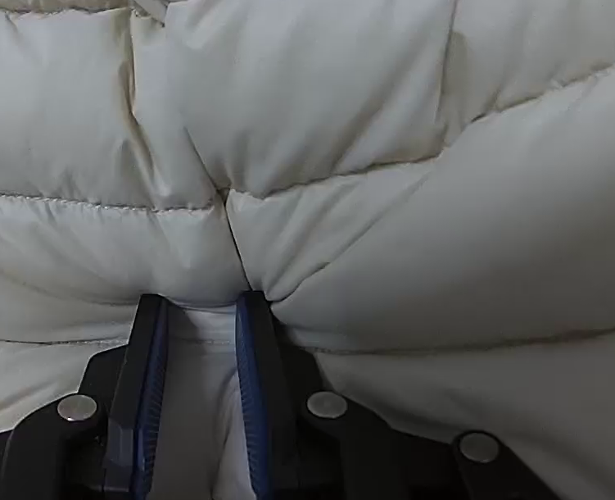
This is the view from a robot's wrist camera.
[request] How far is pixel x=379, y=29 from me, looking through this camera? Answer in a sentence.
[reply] Pixel x=379, y=29 sits about 7cm away.
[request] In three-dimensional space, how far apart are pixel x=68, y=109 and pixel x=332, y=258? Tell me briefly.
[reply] About 6cm apart.
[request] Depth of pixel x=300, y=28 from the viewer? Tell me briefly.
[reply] Looks like 7cm.
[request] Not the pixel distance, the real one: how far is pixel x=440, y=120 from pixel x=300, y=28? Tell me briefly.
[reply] roughly 3cm
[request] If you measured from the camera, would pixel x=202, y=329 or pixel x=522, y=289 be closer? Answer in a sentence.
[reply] Pixel x=522, y=289 sits closer.
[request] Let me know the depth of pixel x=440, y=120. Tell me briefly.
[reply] 8cm or so.
